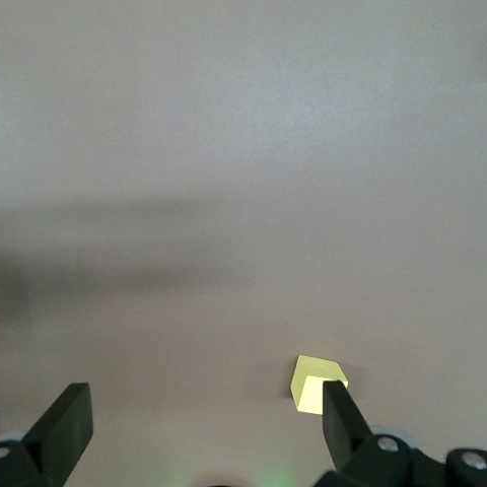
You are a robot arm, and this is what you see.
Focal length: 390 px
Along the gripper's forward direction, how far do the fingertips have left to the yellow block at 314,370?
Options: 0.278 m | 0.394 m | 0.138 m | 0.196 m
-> 0.394 m
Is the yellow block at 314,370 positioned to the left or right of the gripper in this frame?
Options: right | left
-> right
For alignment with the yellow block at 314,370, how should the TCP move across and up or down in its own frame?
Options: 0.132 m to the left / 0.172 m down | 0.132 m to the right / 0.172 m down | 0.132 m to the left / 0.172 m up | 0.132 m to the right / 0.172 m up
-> 0.132 m to the right / 0.172 m down
